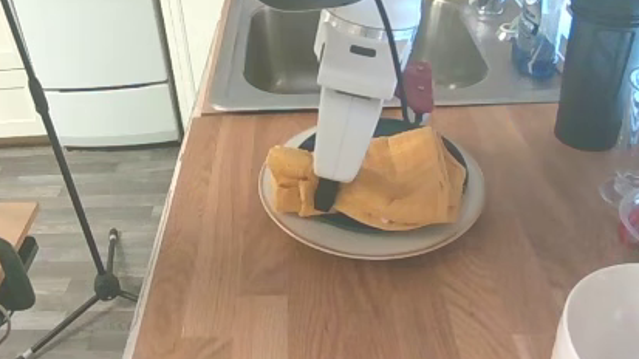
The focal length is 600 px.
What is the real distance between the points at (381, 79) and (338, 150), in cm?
6.9
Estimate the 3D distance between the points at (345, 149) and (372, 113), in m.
0.037
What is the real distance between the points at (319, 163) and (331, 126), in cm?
3.6
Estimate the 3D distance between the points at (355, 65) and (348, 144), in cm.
6.5
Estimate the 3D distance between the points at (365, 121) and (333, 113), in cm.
2.7
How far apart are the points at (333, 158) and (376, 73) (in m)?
0.080
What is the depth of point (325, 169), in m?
0.508
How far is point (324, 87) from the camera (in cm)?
50.1
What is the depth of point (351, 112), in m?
0.487
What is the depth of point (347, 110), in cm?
48.8
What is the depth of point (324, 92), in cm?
49.6
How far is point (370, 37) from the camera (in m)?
0.504
